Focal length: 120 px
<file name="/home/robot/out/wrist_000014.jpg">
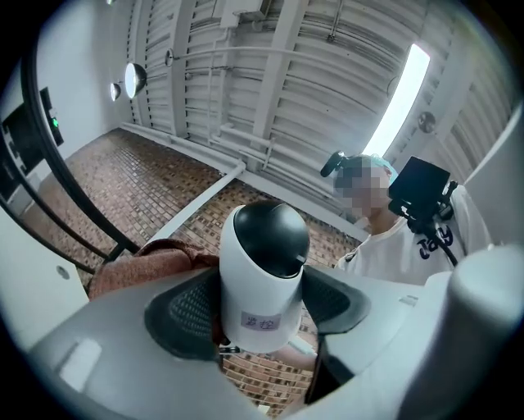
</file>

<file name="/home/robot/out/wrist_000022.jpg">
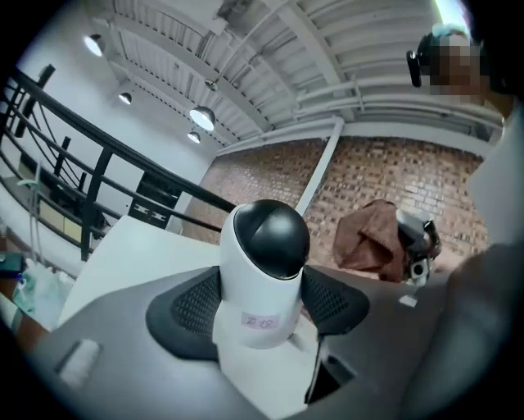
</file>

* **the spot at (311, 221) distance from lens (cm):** 117.8
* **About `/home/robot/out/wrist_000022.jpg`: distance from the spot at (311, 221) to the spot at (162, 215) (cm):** 658.5
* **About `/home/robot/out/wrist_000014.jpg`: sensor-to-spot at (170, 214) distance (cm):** 114.9
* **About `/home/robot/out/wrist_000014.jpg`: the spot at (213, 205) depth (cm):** 133.6
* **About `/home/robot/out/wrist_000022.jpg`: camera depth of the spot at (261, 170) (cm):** 222.1
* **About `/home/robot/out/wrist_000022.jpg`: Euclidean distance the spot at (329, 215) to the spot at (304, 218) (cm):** 25.4
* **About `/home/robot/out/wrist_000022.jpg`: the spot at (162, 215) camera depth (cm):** 506.3
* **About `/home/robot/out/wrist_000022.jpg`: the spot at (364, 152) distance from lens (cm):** 102.3
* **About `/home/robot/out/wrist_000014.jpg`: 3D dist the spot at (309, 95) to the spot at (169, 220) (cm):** 214.2
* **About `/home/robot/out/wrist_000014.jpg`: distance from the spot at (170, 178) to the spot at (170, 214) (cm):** 62.7
